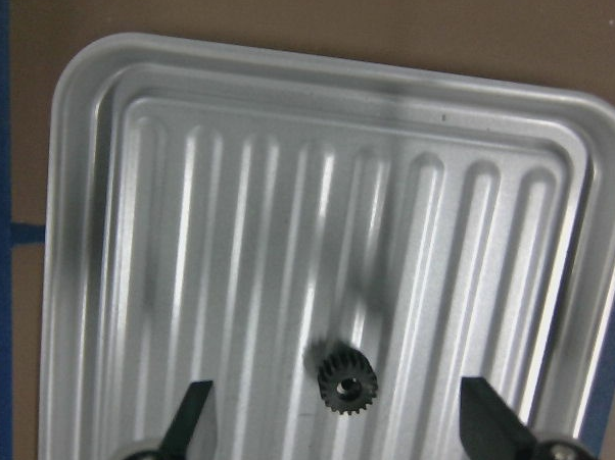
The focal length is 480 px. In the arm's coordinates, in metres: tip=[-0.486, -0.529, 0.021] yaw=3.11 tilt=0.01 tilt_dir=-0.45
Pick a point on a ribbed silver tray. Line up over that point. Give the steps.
Ribbed silver tray: at (85, 185)
Going straight down, the gripper lands at: (333, 382)
Error right in the image ≈ -0.088 m
Error up in the image ≈ 0.072 m
Image right, in the arm's axes = (cos(yaw), sin(yaw)) = (cos(3.11), sin(3.11)) = (-1.000, 0.032)
Image up, in the arm's axes = (-sin(yaw), cos(yaw)) = (-0.032, -1.000)
Move = error right × image right + error up × image up = -0.088 × (-1.000, 0.032) + 0.072 × (-0.032, -1.000) = (0.086, -0.075) m
Goal = tip + move = (-0.486, -0.529) + (0.086, -0.075) = (-0.400, -0.604) m
Length of the move = √(0.086² + (-0.075)²) = 0.114 m
Already lined up (within 0.02 m)? 0.114 ≥ 0.02, so no
